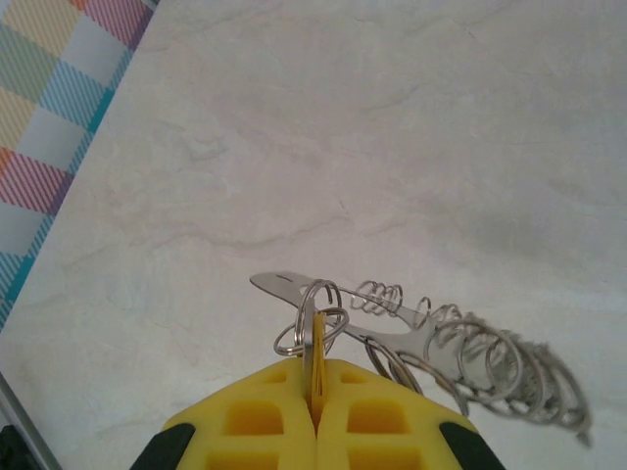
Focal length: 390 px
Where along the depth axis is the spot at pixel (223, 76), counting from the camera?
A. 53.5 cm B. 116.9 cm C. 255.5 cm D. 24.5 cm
A.
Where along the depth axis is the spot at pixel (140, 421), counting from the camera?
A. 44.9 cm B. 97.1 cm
A.
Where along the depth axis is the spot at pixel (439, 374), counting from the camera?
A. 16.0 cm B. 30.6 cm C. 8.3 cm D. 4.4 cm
B.
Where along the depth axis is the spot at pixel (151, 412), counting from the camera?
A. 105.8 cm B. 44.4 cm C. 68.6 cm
B.
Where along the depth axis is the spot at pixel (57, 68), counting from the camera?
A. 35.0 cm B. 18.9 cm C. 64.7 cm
C.
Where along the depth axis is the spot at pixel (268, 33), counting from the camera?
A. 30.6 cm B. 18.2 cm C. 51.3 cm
C.
